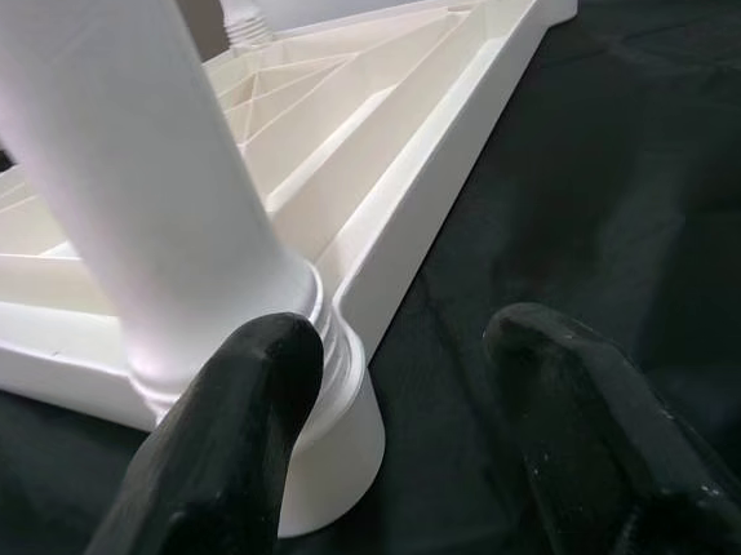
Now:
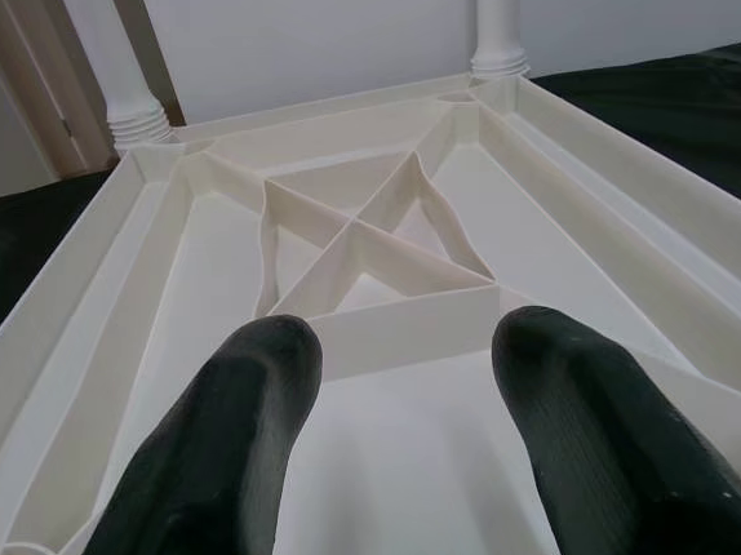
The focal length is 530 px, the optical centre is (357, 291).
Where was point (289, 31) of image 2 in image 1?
out of view
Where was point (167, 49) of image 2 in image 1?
out of view
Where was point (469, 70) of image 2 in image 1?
out of view
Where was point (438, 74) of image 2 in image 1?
out of view
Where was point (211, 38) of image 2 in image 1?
out of view
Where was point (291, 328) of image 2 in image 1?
on the gripper
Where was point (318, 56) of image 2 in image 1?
out of view
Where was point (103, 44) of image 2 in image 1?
out of view
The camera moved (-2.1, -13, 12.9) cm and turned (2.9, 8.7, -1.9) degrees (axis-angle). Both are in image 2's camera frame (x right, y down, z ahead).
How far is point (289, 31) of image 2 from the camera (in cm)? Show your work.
In image 1: out of view, so can't triangulate
Depth by eye: about 42.3 cm
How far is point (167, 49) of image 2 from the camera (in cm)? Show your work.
In image 1: out of view, so can't triangulate
Depth by eye: about 42.0 cm
